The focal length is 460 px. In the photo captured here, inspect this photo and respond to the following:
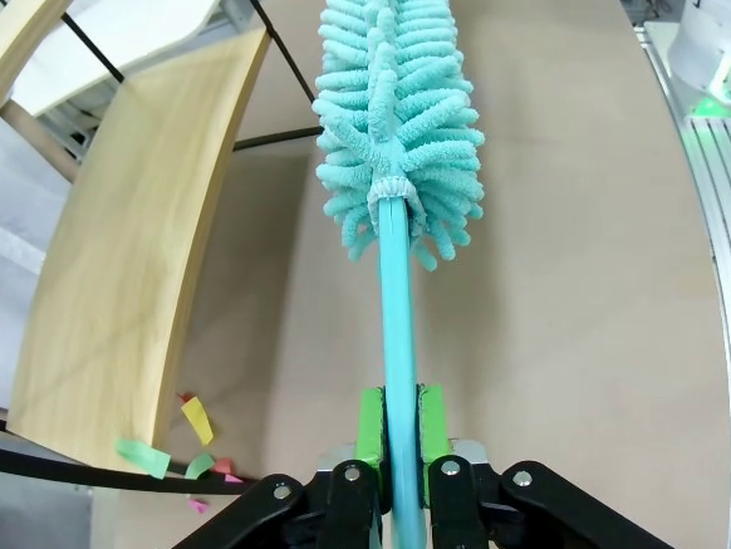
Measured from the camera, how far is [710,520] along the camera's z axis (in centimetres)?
24.5

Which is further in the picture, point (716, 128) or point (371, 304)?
point (716, 128)

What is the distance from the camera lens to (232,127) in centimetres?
34.4

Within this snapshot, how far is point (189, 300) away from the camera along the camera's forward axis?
0.290 metres

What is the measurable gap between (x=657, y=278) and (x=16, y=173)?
0.709 meters

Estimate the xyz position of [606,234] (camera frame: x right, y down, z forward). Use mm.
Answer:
(216, -37, 371)

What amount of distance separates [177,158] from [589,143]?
38.7 cm

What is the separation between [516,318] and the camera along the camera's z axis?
369 millimetres

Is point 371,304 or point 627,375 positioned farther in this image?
point 371,304

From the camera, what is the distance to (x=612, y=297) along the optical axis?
0.348 metres

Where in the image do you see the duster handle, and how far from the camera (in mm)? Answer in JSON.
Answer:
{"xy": [400, 313], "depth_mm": 138}

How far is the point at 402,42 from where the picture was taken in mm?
167

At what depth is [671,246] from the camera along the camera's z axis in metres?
0.345

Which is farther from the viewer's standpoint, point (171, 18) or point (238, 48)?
point (171, 18)

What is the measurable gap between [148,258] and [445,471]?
27.4cm

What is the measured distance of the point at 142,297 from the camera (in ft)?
0.960

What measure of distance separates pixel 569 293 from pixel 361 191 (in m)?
0.270

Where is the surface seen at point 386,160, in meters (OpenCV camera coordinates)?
(0.007, -0.039, 0.151)
